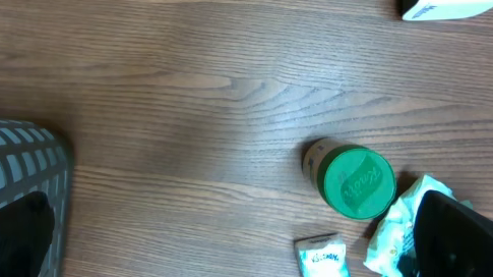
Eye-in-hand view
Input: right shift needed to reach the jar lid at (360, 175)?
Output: yes
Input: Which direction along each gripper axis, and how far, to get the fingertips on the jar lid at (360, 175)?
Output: right by 0.133 m / down by 0.124 m / forward by 0.164 m
